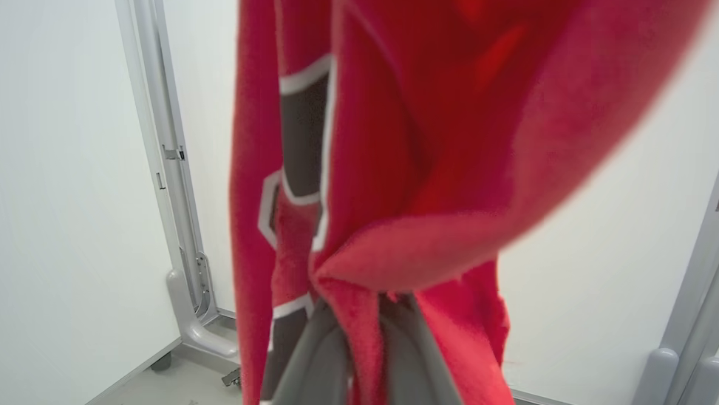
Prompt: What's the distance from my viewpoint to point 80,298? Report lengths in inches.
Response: Somewhere near 23.4 inches.

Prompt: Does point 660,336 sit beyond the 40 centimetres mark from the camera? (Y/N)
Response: Y

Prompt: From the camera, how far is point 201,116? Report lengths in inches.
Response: Estimated at 29.9 inches.

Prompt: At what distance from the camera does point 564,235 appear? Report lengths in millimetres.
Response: Around 554 millimetres.

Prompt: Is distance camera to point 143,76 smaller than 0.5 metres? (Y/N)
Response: N

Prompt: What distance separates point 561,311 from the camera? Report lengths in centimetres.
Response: About 58.5 centimetres.

